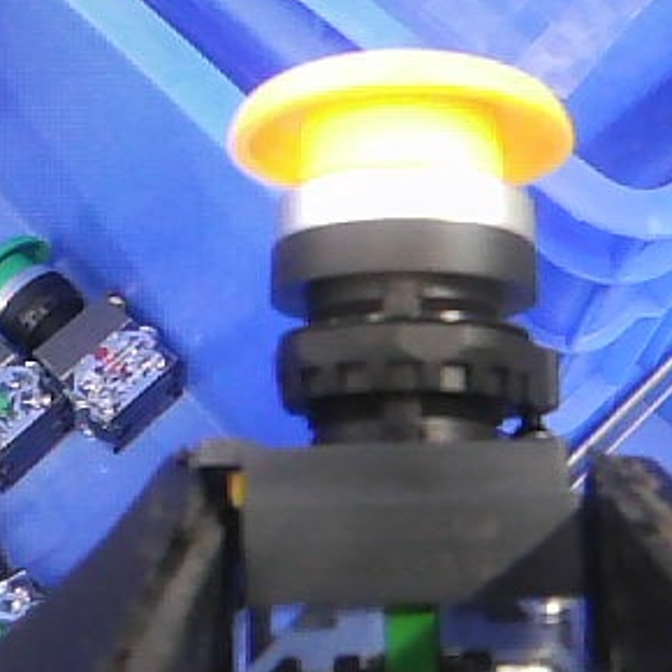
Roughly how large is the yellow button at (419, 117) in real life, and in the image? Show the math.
True span ≈ 3.4 cm
Endpoints: (237, 117), (566, 117)
Span in pixels = 566 − 237 = 329 px
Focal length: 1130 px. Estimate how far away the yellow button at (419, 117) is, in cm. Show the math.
Distance from the camera = focal length × true span ÷ span in pixels = 1130 × 3.4 ÷ 329 = 11.7 cm
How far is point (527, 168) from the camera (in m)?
0.130
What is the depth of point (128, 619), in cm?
8.1
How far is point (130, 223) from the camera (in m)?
0.363
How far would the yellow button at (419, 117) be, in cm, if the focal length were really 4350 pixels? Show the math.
Distance from the camera = focal length × true span ÷ span in pixels = 4350 × 3.4 ÷ 329 = 45.0 cm
